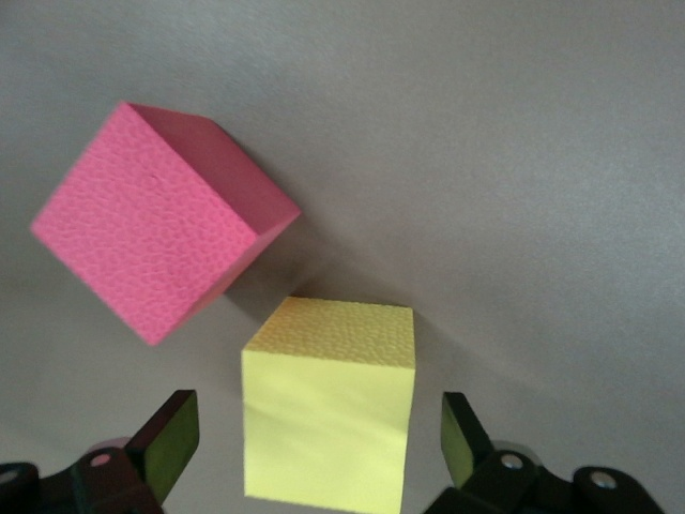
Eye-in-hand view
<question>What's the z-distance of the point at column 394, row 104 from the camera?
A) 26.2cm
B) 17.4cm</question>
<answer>B</answer>
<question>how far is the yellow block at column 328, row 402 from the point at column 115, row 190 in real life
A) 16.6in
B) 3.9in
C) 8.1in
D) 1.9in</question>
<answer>B</answer>
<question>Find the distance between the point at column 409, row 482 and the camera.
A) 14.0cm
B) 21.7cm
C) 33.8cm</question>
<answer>B</answer>
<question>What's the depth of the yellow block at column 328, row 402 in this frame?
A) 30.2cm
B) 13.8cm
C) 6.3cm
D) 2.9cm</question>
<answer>B</answer>
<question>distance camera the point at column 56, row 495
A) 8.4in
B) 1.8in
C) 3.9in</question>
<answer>C</answer>
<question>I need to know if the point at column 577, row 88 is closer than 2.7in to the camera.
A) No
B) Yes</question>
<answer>A</answer>
